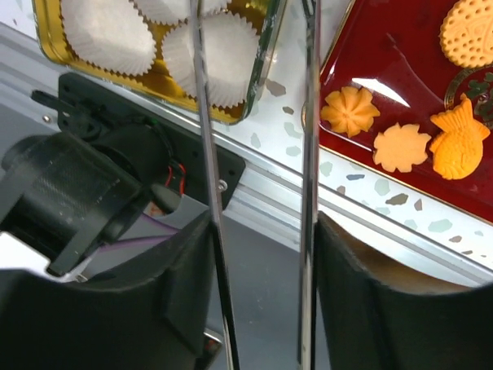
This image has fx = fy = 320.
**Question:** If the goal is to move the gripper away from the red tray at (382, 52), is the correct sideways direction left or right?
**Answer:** Left

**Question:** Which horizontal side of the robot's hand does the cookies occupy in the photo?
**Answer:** Right

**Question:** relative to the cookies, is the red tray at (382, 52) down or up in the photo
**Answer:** Up

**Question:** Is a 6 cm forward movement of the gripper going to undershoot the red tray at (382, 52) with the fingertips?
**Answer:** Yes

